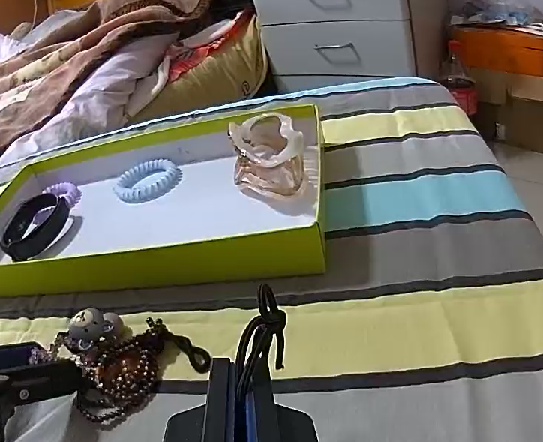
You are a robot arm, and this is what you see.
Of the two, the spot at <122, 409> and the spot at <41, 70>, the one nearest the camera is the spot at <122, 409>.
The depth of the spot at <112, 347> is 22.5 centimetres.
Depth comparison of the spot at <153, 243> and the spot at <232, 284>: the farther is the spot at <153, 243>.
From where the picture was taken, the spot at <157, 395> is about 20.7 centimetres away.
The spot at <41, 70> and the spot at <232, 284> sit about 121.4 centimetres from each other.
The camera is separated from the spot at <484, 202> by 26.5 centimetres.
